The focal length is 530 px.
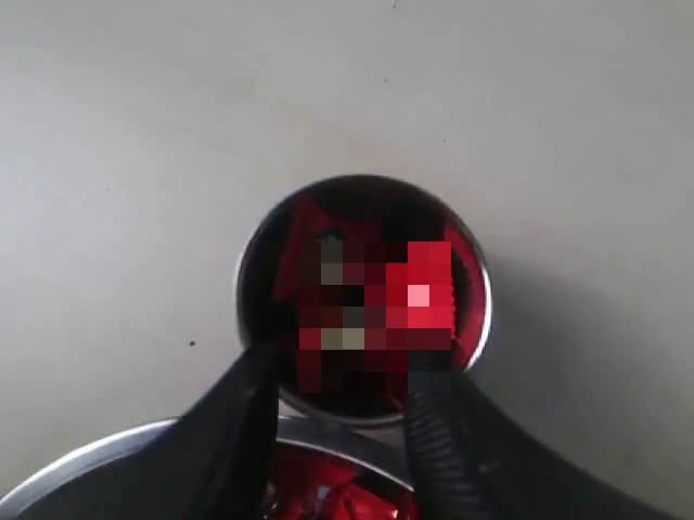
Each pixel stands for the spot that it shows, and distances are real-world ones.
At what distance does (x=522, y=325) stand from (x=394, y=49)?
0.414 ft

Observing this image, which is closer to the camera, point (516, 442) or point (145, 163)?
point (516, 442)

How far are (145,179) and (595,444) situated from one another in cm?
20.4

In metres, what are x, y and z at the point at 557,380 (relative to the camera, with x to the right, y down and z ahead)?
(0.080, 0.054, 0.203)

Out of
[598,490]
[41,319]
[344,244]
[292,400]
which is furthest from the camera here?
[41,319]

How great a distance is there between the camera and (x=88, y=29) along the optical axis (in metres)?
0.24

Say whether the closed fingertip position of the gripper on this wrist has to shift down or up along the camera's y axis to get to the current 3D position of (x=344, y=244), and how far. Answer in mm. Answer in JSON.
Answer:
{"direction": "up", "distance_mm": 30}

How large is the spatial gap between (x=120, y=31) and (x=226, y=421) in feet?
0.69

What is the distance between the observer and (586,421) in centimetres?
20.0

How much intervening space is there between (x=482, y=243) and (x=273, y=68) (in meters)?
0.12

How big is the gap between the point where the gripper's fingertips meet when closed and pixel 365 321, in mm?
33

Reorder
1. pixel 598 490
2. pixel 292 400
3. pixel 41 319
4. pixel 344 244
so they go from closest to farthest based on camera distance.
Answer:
pixel 598 490
pixel 292 400
pixel 344 244
pixel 41 319

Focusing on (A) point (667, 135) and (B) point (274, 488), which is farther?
(A) point (667, 135)

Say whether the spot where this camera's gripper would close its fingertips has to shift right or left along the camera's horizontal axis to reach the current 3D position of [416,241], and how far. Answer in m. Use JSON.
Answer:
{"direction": "right", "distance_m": 0.021}

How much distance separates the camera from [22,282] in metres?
0.22

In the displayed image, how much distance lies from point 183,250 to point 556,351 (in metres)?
0.15

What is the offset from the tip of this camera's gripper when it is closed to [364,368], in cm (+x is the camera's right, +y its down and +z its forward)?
(0.6, 0.5, 3.0)

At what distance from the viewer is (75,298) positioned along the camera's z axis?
0.22m

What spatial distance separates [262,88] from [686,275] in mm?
186

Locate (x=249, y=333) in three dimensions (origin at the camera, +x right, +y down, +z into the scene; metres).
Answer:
(-0.025, 0.025, 0.139)

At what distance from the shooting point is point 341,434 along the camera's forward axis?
16.9 centimetres

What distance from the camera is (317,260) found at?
15.5 cm

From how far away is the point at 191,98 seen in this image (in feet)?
0.76

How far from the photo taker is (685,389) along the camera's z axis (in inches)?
7.90

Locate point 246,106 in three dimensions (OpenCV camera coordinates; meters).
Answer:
(-0.042, -0.056, 0.228)

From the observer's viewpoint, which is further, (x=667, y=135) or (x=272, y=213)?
(x=667, y=135)

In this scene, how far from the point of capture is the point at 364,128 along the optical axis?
224 mm
